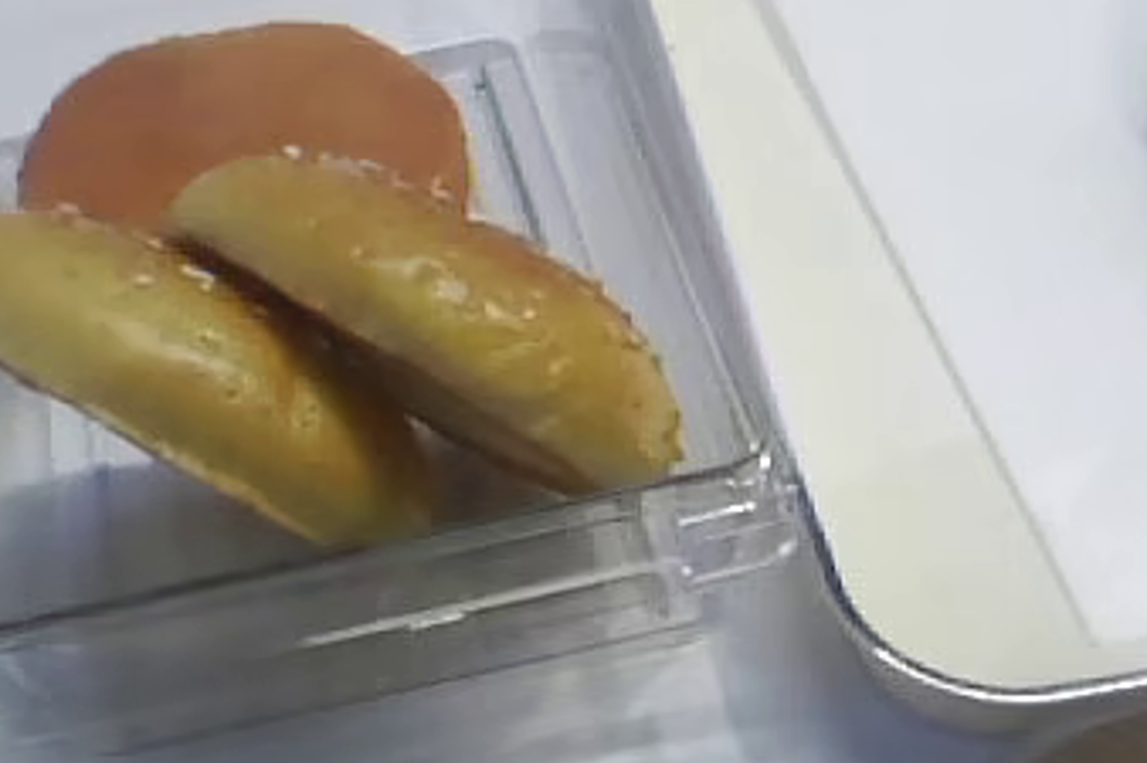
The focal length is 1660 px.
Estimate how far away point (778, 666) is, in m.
0.315
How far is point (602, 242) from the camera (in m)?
0.375
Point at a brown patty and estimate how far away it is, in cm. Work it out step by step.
Location: (188, 106)
Edges: (31, 140), (453, 108)
Span in the image = √((453 − 31)² + (140 − 108)²) = 423 px
True span ≈ 8.9 cm
Distance from the camera = focal length × true span / span in the image = 1660 × 8.9 / 423 = 34.9 cm
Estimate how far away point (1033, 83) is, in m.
0.397
